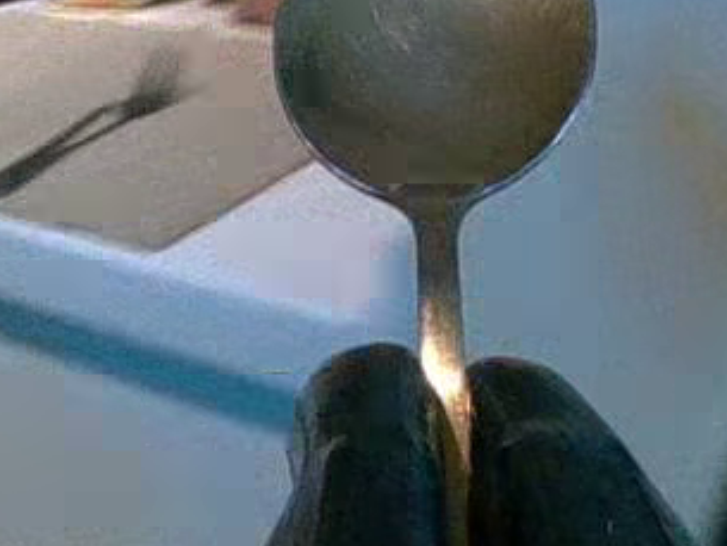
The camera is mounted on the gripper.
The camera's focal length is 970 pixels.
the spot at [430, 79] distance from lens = 11.9 cm
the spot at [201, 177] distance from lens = 43.5 cm
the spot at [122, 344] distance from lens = 40.9 cm
